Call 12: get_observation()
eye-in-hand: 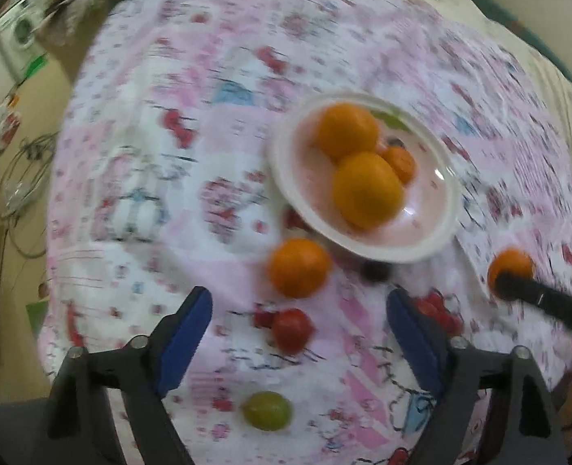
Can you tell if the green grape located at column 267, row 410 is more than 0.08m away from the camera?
yep
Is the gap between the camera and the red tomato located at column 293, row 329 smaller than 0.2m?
yep
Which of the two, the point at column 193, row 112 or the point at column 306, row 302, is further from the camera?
The point at column 193, row 112.
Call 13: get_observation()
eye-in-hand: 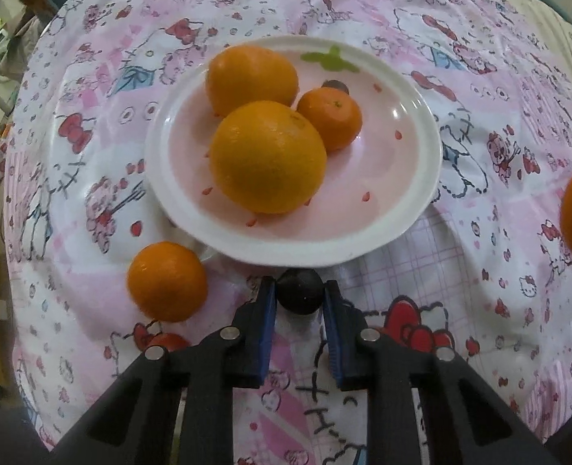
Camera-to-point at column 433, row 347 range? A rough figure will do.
0.12m.
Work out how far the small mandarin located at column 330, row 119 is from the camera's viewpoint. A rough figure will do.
Roughly 0.14m.
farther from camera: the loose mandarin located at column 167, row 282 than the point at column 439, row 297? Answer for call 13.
nope
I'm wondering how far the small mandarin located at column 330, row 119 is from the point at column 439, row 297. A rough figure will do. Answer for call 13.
Around 0.13m.
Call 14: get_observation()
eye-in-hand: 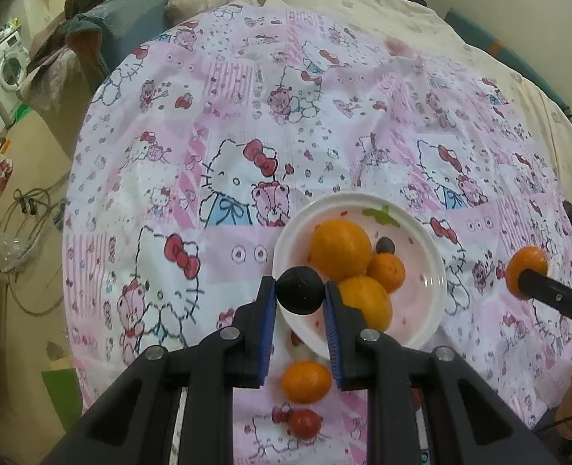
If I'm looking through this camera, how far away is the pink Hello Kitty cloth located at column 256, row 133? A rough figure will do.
Its depth is about 0.33m.
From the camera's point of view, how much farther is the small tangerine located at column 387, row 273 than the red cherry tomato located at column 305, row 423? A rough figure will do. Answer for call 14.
That's about 0.06m.
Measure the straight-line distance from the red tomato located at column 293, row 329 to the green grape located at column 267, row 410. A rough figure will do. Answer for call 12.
Straight line: 0.06m.
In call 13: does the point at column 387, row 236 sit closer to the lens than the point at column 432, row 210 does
yep
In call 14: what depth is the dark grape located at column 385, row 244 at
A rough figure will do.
Around 0.27m.
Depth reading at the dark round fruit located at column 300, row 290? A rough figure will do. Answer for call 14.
Roughly 0.11m from the viewpoint.
